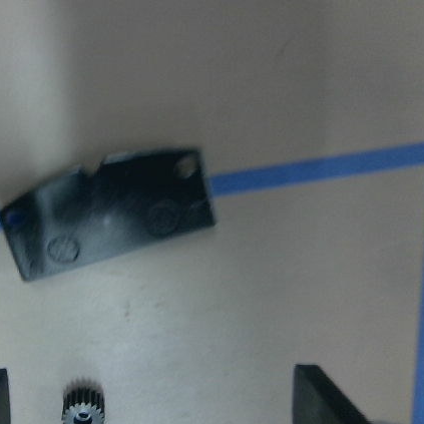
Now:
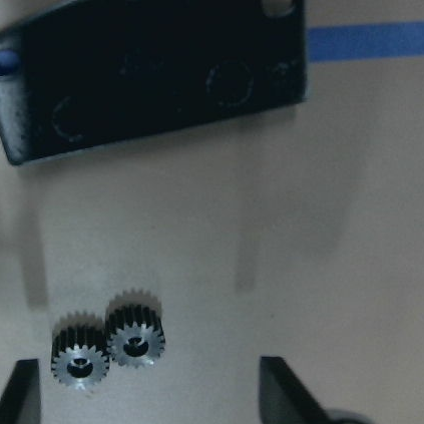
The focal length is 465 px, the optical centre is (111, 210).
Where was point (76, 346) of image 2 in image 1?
[77, 404]
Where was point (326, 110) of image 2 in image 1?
[235, 226]
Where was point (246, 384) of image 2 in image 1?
out of view
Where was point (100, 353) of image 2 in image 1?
[96, 408]
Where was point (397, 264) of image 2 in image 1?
[314, 327]
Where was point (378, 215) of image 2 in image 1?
[290, 293]
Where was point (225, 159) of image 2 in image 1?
[171, 264]
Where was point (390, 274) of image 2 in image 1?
[311, 335]
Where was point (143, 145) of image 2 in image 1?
[113, 259]
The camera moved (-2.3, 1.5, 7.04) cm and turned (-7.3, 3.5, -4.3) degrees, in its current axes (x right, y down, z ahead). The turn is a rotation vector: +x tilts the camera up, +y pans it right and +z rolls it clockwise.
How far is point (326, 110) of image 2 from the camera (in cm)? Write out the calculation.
Same point in image 1: (235, 226)
Lens distortion: small
With the camera's turn undone = (235, 226) rotated by (7.3, -3.5, 4.3) degrees = (206, 175)
Parallax in x = 206 - 326 = -120 px
Pixels from centre = 206 - 111 = 95 px
Depth = (focal length · move right - pixels from centre · move ahead) / parallax = (465 · (-2.3) - 95 · 7.04) / (-120) = (-1069.5 - 668.8) / (-120) = -1738.3 / (-120) = 14.5 cm
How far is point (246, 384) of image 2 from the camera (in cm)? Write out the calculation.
Same point in image 1: out of view, so can't triangulate
Depth by eye ≈ 19.2 cm
